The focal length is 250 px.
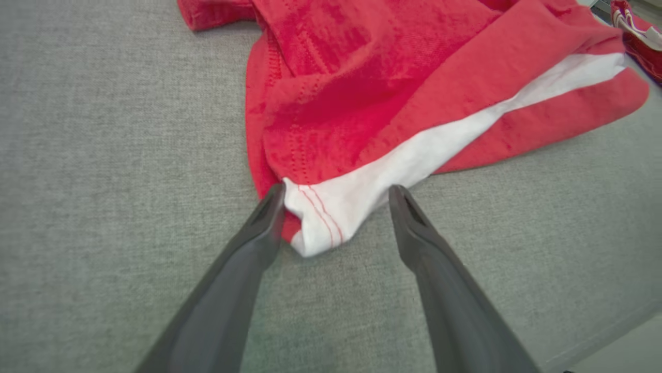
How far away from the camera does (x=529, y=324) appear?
4.77 inches

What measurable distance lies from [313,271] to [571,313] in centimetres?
14.6

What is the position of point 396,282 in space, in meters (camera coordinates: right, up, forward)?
(0.028, -0.046, 0.108)

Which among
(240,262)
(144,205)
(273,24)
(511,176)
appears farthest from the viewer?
(511,176)

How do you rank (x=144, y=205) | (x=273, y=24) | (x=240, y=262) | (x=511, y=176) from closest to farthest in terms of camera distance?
(x=240, y=262) → (x=144, y=205) → (x=273, y=24) → (x=511, y=176)

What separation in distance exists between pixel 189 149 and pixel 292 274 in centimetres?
6.8

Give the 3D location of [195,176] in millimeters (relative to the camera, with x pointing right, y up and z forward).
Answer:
(-56, 0, 102)

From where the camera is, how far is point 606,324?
0.14 metres

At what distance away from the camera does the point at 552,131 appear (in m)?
0.14

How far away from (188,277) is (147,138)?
6.1 centimetres

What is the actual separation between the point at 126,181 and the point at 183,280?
0.148 feet

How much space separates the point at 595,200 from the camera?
16.3 cm

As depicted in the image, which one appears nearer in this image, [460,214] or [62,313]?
[62,313]

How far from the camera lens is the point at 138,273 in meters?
0.09

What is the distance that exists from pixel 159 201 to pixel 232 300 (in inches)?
2.26

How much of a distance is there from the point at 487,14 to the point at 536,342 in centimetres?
18.4

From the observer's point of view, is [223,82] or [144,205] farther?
[223,82]

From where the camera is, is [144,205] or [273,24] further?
[273,24]

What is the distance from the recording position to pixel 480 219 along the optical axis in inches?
5.18

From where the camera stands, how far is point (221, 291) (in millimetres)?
63

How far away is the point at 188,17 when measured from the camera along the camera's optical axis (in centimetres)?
13.2

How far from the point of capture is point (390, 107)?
135mm

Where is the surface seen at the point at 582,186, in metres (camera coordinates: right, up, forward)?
(0.170, -0.006, 0.164)
